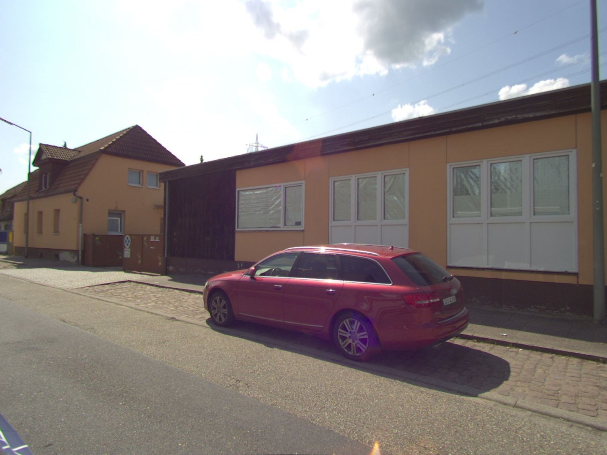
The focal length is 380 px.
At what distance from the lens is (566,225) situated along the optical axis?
6.98 metres

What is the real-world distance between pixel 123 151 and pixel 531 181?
69.8ft

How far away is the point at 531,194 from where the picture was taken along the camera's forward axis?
7.31 meters

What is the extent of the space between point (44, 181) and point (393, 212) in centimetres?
2451

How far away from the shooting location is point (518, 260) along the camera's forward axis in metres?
7.43

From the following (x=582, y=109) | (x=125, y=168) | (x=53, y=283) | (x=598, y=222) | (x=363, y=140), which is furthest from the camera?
(x=125, y=168)

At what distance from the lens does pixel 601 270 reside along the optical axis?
6.63 m

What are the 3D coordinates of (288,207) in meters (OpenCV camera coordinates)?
(-0.46, -0.57, 11.17)

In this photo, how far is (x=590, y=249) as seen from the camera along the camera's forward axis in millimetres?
6734

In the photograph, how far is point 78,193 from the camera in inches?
796

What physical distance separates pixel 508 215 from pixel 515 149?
1.26m

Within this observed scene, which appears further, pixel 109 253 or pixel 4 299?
pixel 109 253

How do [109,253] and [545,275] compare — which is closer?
[545,275]

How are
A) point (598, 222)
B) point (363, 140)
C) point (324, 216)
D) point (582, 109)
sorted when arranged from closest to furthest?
point (598, 222) → point (582, 109) → point (363, 140) → point (324, 216)

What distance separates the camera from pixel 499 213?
7622mm

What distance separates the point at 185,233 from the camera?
1421 cm

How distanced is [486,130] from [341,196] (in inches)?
145

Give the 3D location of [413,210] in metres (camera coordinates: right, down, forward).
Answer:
(2.50, -0.38, 8.71)

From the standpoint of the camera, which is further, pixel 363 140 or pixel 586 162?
pixel 363 140

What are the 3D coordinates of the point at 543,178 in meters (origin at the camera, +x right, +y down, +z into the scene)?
(4.49, -0.90, 7.27)

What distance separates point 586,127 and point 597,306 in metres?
3.00

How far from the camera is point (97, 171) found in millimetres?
21205

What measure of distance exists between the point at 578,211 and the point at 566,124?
60.4 inches
